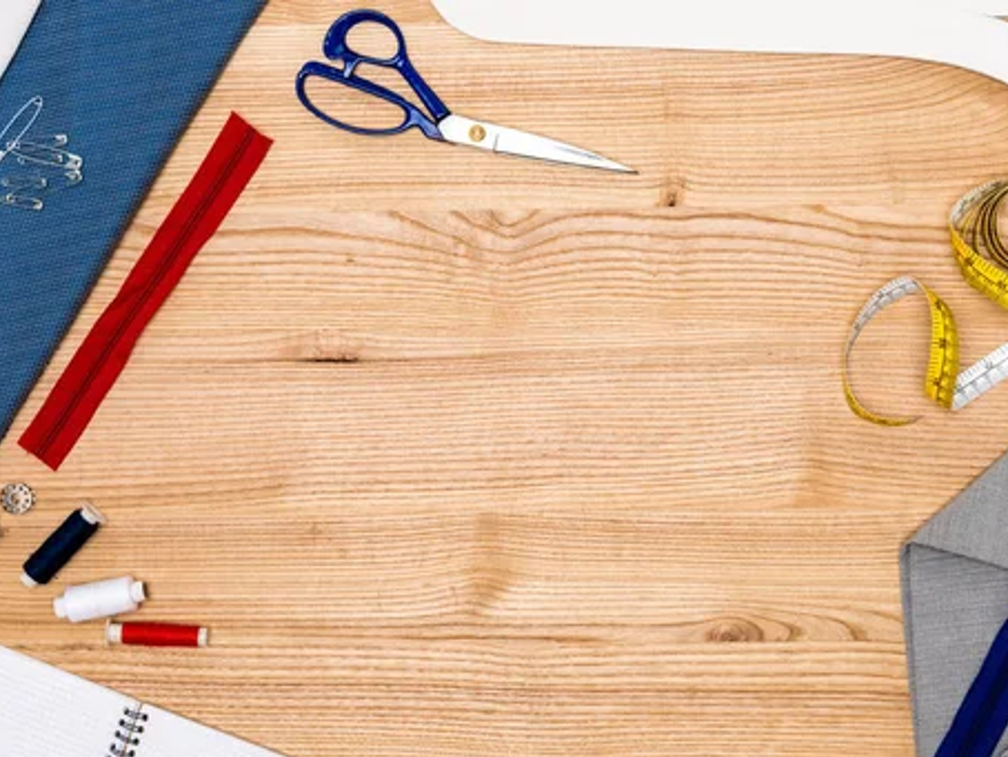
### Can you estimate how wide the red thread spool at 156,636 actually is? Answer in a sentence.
The red thread spool at 156,636 is roughly 1.4 centimeters across.

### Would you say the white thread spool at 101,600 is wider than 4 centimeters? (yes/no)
no

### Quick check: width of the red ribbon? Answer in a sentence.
The physical width of the red ribbon comes out to 2.6 centimeters.

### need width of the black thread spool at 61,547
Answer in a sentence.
The black thread spool at 61,547 has a width of 1.9 centimeters.

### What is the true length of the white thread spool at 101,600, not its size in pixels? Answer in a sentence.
In real life, the white thread spool at 101,600 is about 5.6 centimeters long.

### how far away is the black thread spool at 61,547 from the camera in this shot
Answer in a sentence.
The black thread spool at 61,547 has a depth from the camera of 101.9 centimeters.

